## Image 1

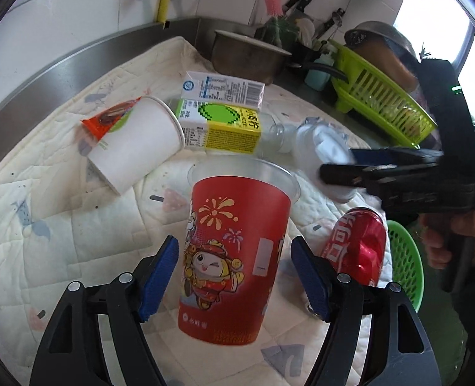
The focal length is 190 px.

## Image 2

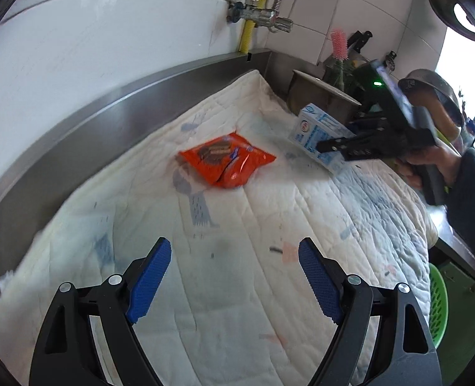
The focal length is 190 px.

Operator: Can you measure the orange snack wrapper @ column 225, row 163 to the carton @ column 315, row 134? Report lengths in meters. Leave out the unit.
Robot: 0.141
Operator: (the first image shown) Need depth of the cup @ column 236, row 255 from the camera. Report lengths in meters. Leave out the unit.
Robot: 0.097
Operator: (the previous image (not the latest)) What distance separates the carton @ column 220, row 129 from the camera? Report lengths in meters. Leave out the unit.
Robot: 0.202
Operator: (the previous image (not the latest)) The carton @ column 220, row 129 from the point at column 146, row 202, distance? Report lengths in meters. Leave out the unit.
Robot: 0.109
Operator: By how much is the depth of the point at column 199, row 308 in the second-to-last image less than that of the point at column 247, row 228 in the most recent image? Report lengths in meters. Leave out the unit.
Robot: 0.114
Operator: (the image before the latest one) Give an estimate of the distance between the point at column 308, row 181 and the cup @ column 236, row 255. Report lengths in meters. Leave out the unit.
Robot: 0.184
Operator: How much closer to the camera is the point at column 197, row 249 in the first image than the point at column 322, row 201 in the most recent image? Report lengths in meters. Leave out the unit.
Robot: 0.151
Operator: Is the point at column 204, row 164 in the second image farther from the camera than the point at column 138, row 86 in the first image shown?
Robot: No
